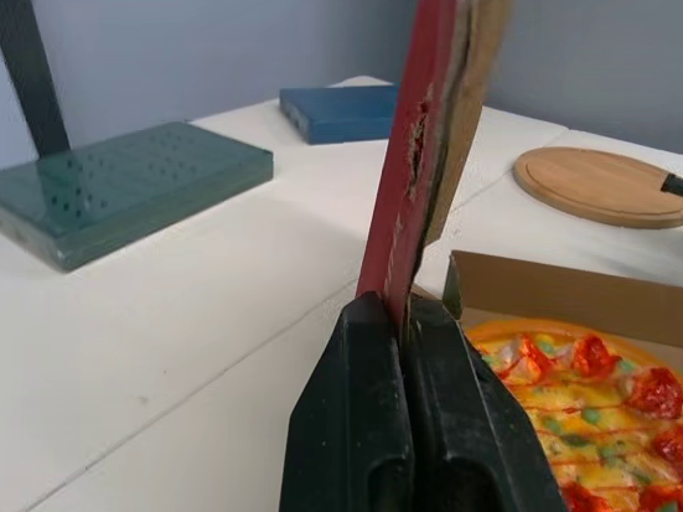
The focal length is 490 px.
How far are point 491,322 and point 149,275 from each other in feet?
0.829

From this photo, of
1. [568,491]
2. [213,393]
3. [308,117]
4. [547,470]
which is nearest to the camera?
[547,470]

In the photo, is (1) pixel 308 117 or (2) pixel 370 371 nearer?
(2) pixel 370 371

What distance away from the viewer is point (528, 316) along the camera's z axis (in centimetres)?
34.2

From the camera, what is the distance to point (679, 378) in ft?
0.885

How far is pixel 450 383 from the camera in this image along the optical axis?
0.066 meters

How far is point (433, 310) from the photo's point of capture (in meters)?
0.078

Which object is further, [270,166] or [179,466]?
[270,166]

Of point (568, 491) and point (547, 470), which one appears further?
point (568, 491)

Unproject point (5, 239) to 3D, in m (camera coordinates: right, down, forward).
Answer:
(-0.281, -0.014, 0.405)

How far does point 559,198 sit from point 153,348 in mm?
410

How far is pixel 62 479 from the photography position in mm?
232

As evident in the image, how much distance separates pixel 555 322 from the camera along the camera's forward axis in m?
0.305

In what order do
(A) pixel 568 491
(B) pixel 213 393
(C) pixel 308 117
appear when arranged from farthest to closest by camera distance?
(C) pixel 308 117 > (B) pixel 213 393 > (A) pixel 568 491

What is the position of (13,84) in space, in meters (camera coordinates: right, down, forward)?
(-0.433, -0.226, 0.640)

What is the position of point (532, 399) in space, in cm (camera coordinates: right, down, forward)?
(10.1, 7.6, 25.6)

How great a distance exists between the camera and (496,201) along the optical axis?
510mm

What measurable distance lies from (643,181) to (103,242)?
556 millimetres

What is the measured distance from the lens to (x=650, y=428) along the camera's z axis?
0.239 metres

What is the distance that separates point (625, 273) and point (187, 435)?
0.364 m

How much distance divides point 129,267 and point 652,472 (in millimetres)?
360

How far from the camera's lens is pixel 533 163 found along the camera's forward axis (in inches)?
22.43

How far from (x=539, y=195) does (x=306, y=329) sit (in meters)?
0.319
